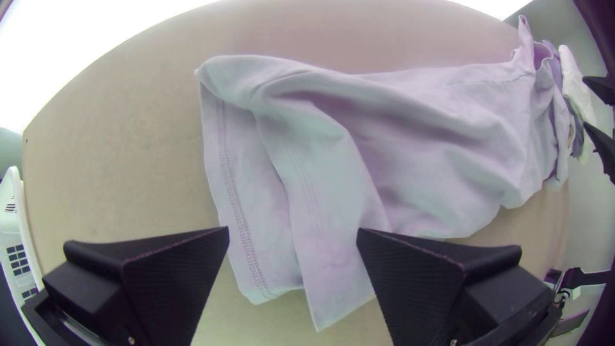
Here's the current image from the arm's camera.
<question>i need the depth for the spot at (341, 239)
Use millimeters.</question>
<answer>111 mm, roughly.</answer>
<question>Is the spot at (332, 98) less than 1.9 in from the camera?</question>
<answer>No</answer>
